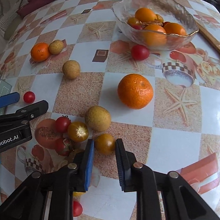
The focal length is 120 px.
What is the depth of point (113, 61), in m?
0.157
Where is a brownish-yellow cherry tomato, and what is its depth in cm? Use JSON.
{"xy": [104, 144], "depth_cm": 11.5}
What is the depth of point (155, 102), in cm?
13.0
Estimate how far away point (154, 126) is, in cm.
12.4
